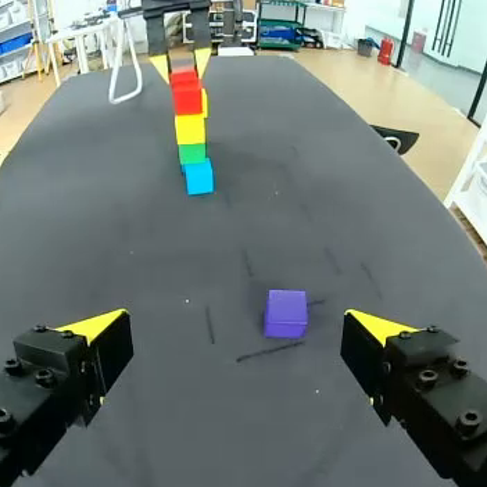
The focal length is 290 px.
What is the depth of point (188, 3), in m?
0.262
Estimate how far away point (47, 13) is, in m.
2.814
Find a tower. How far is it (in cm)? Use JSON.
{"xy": [193, 133], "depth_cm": 30.8}
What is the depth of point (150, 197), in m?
0.335
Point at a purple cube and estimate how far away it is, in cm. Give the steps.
Pixel: (286, 314)
Edges: (264, 313), (309, 316)
Apparent size = sqrt((309 - 264)^2 + (316 - 313)^2) = 45 px
Actual size ≈ 3.3 cm
Depth = focal length * actual size / apparent size = 290 * 3.3 / 45 = 21.3 cm
